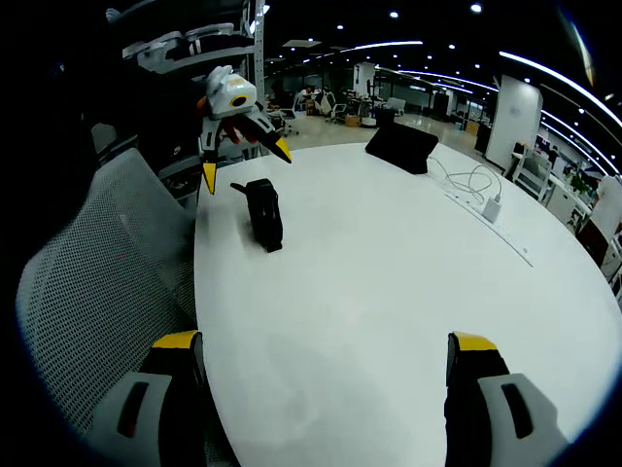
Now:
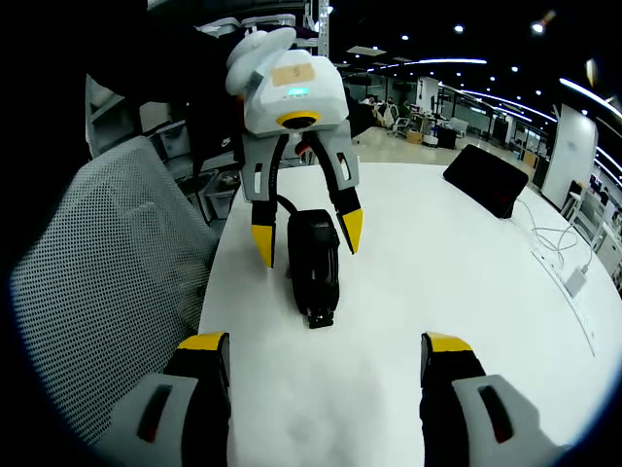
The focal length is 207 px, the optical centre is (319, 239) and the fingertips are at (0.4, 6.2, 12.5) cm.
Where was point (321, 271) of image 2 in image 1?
[268, 209]
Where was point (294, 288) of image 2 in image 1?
[254, 229]
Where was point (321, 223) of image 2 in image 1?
[264, 184]
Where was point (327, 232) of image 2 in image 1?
[269, 188]
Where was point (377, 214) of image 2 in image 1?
[310, 187]
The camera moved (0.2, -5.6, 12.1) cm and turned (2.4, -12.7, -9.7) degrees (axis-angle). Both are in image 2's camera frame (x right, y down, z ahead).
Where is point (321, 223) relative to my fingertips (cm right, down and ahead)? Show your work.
Same point in image 1: (264, 184)
Lens distortion: too large to triangulate
Depth ≈ 17.9 cm
Right of the camera = (x − centre x) × depth ÷ focal length = (321 − 319) × 17.9 ÷ 207 = 0.2 cm
Down from the camera = (y − centre y) × depth ÷ focal length = (223 − 239) × 17.9 ÷ 207 = -1.4 cm
Offset = (right, down, depth) − fingertips = (0.2, -1.4, 17.9) − (0.4, 6.2, 12.5) = (-0.2, -7.6, 5.4) cm
Would the fingertips close on that exact spot? no
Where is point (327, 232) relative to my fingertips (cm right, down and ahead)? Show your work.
Same point in image 1: (269, 188)
Lens distortion: too large to triangulate
Depth ≈ 17.7 cm
Right of the camera = (x − centre x) × depth ÷ focal length = (327 − 319) × 17.7 ÷ 207 = 0.7 cm
Down from the camera = (y − centre y) × depth ÷ focal length = (232 − 239) × 17.7 ÷ 207 = -0.6 cm
Offset = (right, down, depth) − fingertips = (0.7, -0.6, 17.7) − (0.4, 6.2, 12.5) = (0.3, -6.8, 5.2) cm
Would the fingertips close on that exact spot? no
